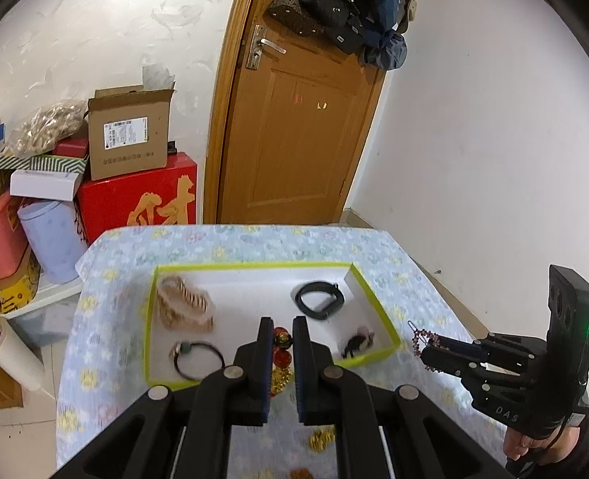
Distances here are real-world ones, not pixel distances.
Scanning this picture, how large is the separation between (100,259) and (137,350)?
0.176 metres

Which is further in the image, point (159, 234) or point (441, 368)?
point (159, 234)

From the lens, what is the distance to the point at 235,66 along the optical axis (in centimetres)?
71.0

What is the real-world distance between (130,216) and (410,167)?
1.343 meters

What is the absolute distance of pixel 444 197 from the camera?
1104 millimetres

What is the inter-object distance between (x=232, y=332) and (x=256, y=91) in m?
0.863

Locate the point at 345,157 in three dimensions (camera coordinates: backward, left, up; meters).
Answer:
(-1.329, -0.289, 0.470)

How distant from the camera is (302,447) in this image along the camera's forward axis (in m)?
0.165

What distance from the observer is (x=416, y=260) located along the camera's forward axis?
1313mm

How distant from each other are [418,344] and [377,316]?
0.117m

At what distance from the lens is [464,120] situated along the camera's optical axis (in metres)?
0.910

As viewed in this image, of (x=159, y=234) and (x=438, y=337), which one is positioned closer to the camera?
(x=438, y=337)

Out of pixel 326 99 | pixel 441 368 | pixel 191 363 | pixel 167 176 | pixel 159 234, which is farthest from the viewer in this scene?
pixel 326 99

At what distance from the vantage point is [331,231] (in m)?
0.495

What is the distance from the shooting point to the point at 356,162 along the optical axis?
4.596 feet

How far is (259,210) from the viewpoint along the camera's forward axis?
117.6 cm

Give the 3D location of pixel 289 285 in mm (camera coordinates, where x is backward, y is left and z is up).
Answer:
(-338, 6, -64)

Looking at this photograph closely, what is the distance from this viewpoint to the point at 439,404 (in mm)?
219

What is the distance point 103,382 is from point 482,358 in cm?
35.6

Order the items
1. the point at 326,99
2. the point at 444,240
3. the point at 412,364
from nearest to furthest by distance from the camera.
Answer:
the point at 412,364
the point at 326,99
the point at 444,240

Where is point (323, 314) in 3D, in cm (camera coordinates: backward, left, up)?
(-29.1, -3.6, -9.2)

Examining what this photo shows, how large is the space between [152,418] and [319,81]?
1.166m
